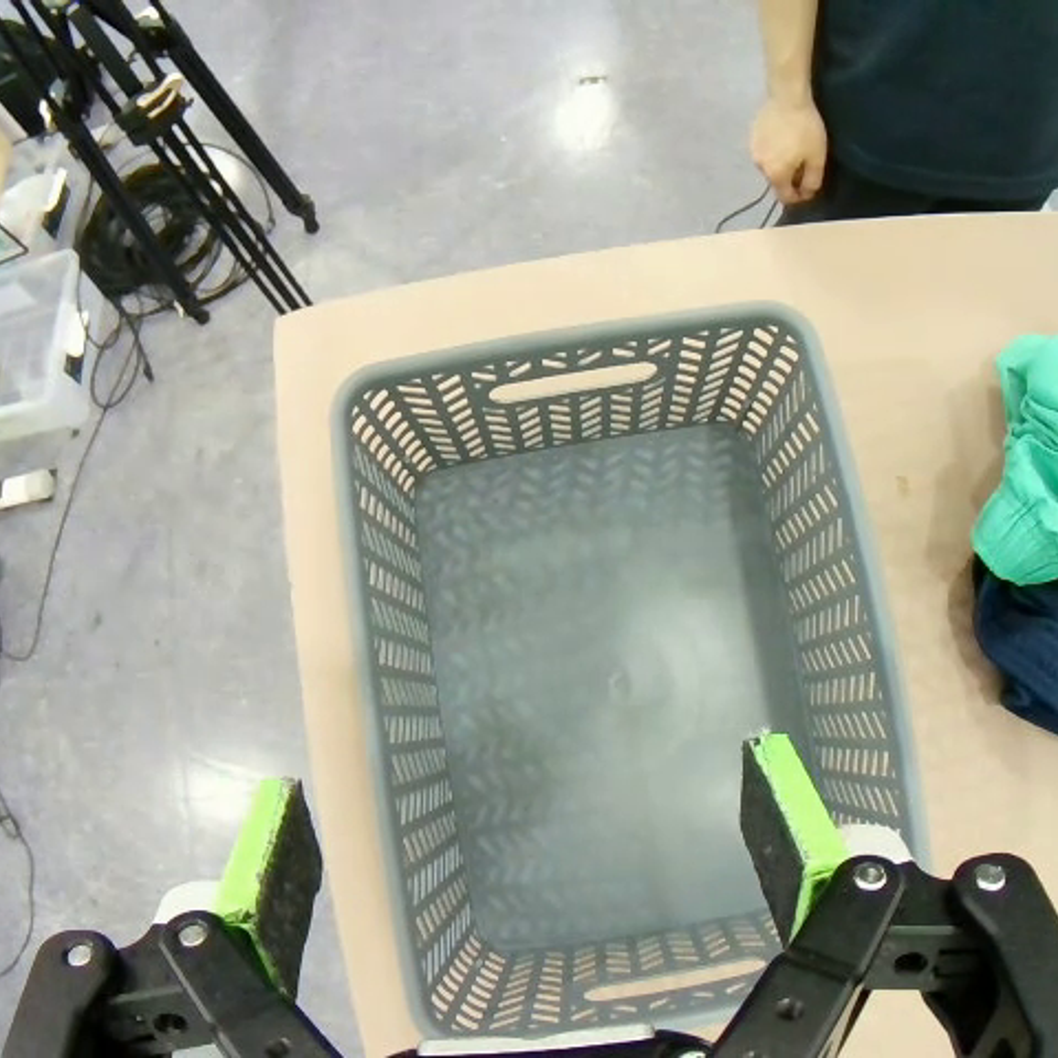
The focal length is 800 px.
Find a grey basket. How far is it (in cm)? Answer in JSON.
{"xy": [613, 578], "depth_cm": 44.4}
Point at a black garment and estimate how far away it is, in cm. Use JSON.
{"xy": [946, 98], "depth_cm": 56.4}
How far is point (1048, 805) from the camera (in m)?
0.40
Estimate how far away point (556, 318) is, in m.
0.49
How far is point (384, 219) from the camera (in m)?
1.52
